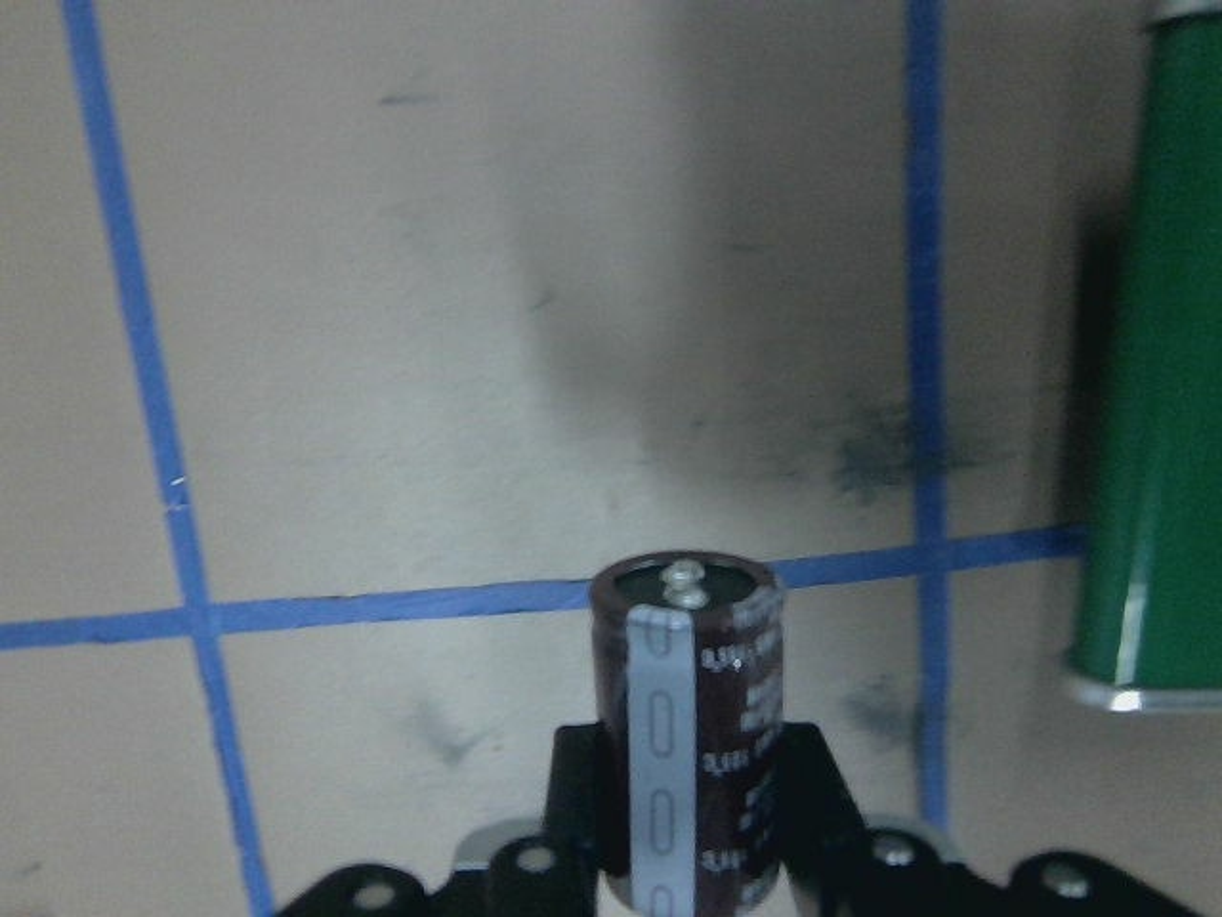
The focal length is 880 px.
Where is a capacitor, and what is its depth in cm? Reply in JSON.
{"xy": [684, 619], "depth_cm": 13.8}
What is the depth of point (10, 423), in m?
0.286
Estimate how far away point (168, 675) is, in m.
0.304
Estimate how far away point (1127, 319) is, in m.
0.221
